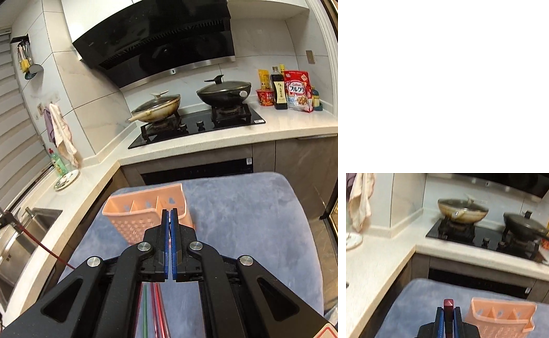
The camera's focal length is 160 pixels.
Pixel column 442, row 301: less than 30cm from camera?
No
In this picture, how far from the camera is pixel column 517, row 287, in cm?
Around 82.5cm
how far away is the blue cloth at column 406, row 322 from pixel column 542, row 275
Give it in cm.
Around 71.6cm
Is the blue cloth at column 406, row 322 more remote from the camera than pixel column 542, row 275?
No
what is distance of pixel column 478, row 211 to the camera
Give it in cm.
Around 88.7cm
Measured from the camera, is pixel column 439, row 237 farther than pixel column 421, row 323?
Yes
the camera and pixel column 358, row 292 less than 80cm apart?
Yes
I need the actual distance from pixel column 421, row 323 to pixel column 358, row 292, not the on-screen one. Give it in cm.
Around 21.3cm
